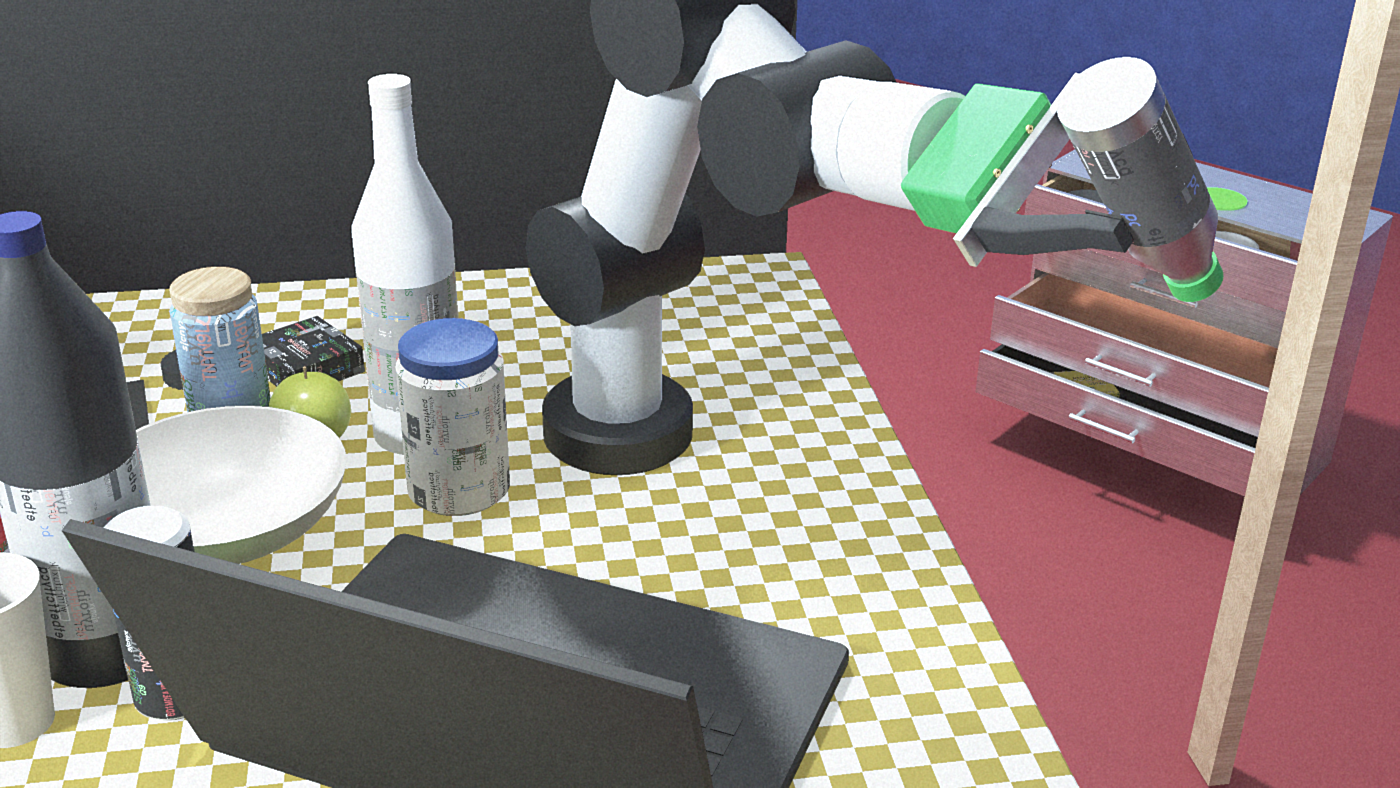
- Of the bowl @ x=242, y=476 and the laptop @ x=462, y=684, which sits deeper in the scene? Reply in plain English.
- The bowl sits farther back.
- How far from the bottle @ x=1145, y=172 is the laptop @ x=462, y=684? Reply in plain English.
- ~42.9 cm
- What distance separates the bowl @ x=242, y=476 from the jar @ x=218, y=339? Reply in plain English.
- About 10.8 cm, straight-line.
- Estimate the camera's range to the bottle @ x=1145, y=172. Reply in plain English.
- Maybe 80.1 cm.
